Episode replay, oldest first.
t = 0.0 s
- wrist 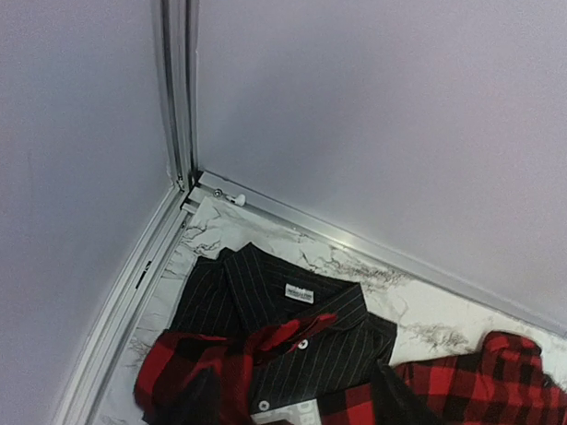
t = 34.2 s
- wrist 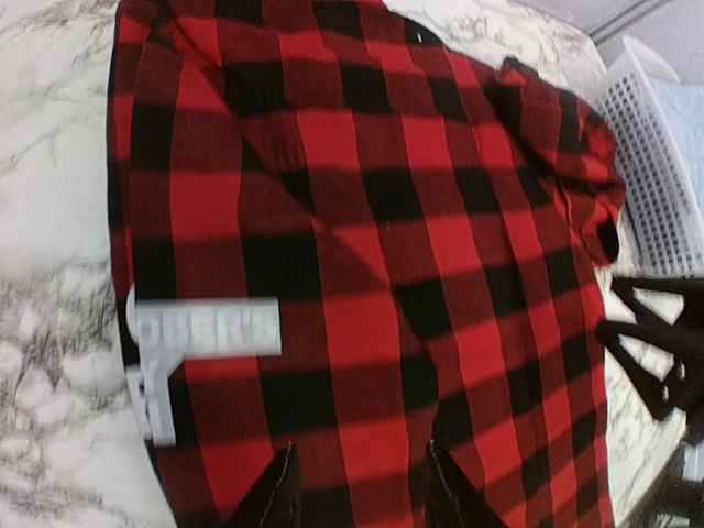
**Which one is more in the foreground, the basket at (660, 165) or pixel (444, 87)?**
pixel (444, 87)

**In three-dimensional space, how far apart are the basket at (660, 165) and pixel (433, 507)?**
0.442 meters

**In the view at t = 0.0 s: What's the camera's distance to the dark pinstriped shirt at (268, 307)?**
0.315 meters

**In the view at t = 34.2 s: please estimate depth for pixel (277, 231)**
0.197 meters

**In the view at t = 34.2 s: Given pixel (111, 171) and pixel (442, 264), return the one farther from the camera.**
pixel (442, 264)

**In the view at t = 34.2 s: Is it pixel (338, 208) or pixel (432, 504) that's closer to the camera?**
pixel (432, 504)

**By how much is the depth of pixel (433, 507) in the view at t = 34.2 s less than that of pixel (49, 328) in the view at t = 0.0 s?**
0.154 meters

